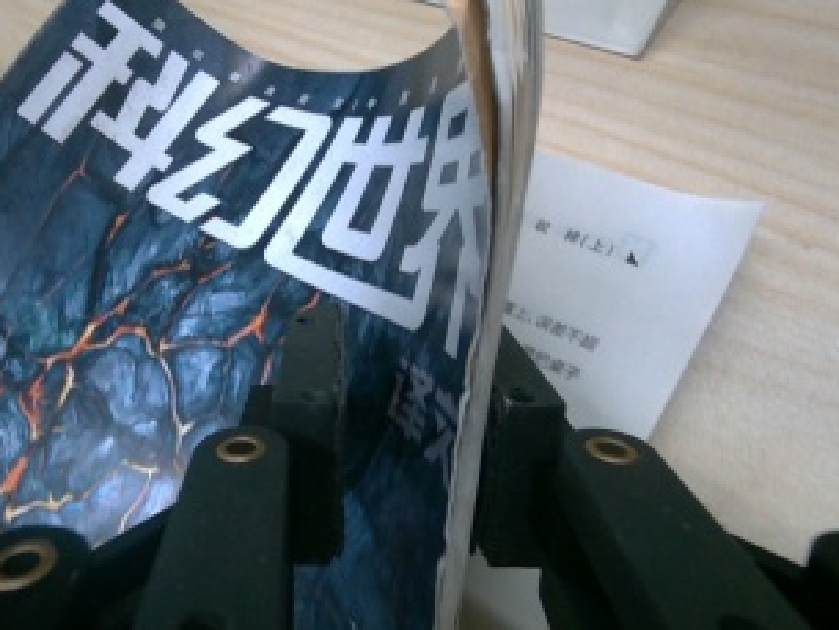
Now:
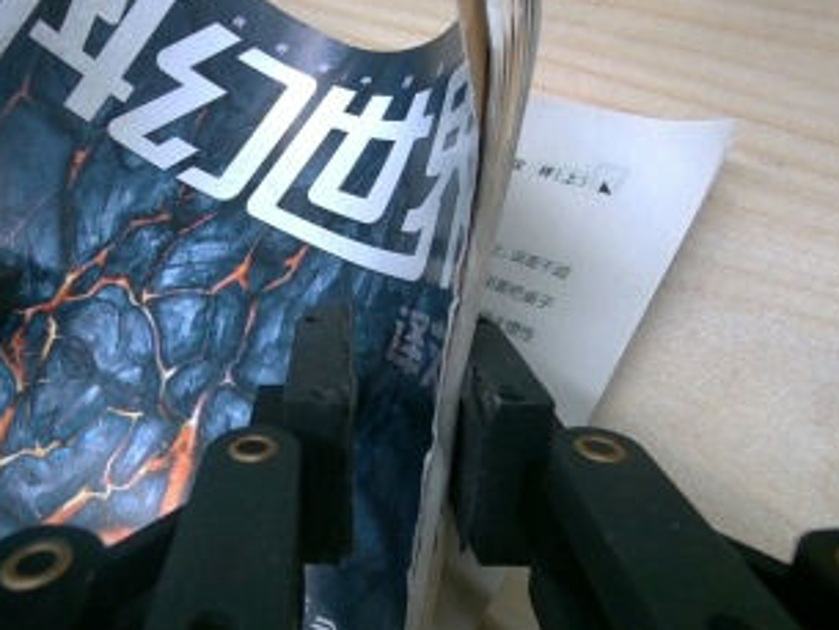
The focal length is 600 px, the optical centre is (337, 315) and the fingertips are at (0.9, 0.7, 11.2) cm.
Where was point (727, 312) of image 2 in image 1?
[756, 396]
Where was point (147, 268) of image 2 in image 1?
[164, 317]
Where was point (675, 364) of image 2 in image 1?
[702, 448]
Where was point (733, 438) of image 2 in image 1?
[759, 528]
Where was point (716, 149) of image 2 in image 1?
[745, 226]
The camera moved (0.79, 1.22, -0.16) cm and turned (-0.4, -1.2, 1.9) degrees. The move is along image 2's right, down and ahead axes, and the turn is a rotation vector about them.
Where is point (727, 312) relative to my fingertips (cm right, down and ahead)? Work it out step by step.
Match in image 1: (756, 396)
Lens distortion: small
Corrected for the turn = (756, 396) rotated by (0.4, 1.2, -1.9) degrees = (777, 379)
Shift in y = 379 − 312 = 67 px
Pixels from centre = 379 − 315 = 64 px
Depth = (focal length × move down − pixels from centre × move ahead) ÷ shift = (600 × 1.22 − 64 × (-0.16)) ÷ 67 = (732 − (-10.24)) ÷ 67 = 742.24 ÷ 67 = 11.1 cm
Right of the camera = (x − centre x) × depth ÷ focal length = (727 − 337) × 11.1 ÷ 600 = 7.2 cm
Down from the camera = (y − centre y) × depth ÷ focal length = (312 − 315) × 11.1 ÷ 600 = -0.1 cm
Offset = (right, down, depth) − fingertips = (7.2, -0.1, 11.1) − (0.9, 0.7, 11.2) = (6.3, -0.8, -0.1) cm
Between the fingers? no
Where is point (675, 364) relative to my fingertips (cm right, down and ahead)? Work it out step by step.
Match in image 1: (702, 448)
Lens distortion: small
Corrected for the turn = (702, 448) rotated by (0.4, 1.2, -1.9) degrees = (723, 433)
Shift in y = 433 − 364 = 69 px
Pixels from centre = 433 − 315 = 118 px
Depth = (focal length × move down − pixels from centre × move ahead) ÷ shift = (600 × 1.22 − 118 × (-0.16)) ÷ 69 = (732 − (-18.88)) ÷ 69 = 750.88 ÷ 69 = 10.9 cm
Right of the camera = (x − centre x) × depth ÷ focal length = (675 − 337) × 10.9 ÷ 600 = 6.1 cm
Down from the camera = (y − centre y) × depth ÷ focal length = (364 − 315) × 10.9 ÷ 600 = 0.9 cm
Offset = (right, down, depth) − fingertips = (6.1, 0.9, 10.9) − (0.9, 0.7, 11.2) = (5.2, 0.2, -0.3) cm
Between the fingers? no
